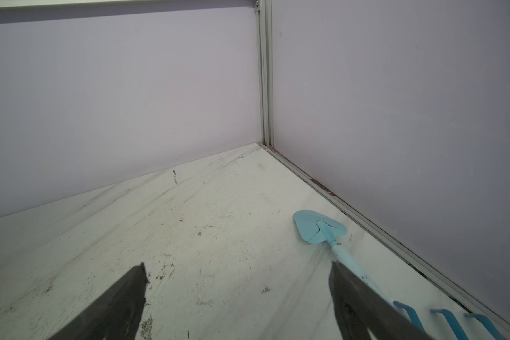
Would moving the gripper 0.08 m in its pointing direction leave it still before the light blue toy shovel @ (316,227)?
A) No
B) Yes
B
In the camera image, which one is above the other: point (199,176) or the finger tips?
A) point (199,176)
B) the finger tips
A
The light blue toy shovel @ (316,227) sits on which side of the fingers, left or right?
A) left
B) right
B
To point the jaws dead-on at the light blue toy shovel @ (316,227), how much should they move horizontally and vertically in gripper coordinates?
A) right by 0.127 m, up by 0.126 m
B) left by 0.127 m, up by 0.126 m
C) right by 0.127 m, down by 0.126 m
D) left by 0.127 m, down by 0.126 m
C
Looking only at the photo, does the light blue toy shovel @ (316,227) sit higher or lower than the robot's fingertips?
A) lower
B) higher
B
